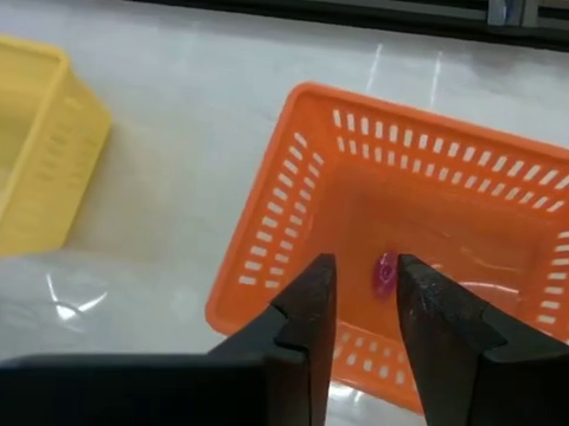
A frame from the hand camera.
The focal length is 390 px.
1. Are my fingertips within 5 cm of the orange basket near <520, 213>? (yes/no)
No
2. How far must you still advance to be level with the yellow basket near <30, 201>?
About 8.5 cm
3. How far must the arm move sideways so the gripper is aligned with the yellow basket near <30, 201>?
Left by 16.5 cm
